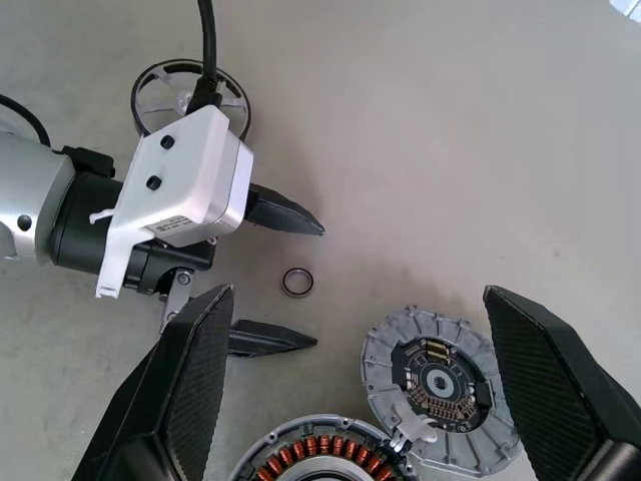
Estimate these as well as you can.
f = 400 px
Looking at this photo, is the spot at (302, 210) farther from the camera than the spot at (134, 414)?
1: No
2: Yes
2
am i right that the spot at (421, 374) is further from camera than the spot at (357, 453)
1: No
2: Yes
2
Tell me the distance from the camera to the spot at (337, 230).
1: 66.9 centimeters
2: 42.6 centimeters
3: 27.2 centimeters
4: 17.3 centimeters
3
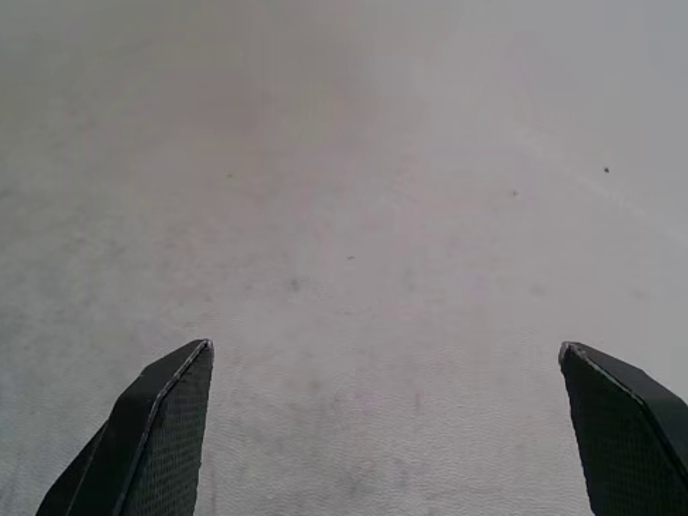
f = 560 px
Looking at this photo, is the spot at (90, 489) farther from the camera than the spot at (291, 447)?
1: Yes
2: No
2
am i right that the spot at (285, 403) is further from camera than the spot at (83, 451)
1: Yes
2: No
1
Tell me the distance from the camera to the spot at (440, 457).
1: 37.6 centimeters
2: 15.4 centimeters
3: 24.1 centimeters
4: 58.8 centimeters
2
